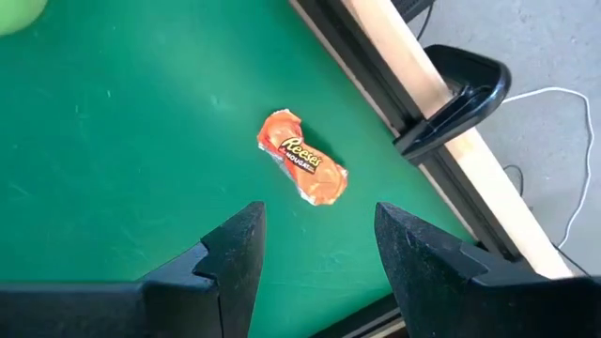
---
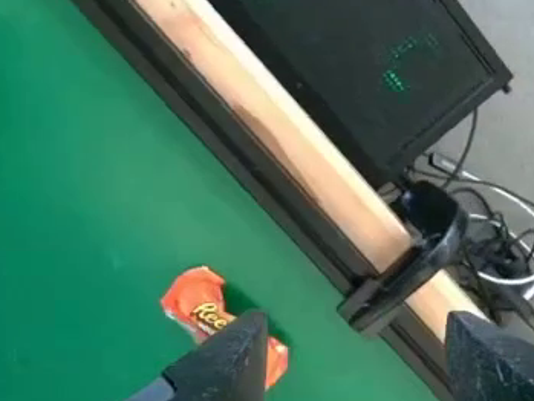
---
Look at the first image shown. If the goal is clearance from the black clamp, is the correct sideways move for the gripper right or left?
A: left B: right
A
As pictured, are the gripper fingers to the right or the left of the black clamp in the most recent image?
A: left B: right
A
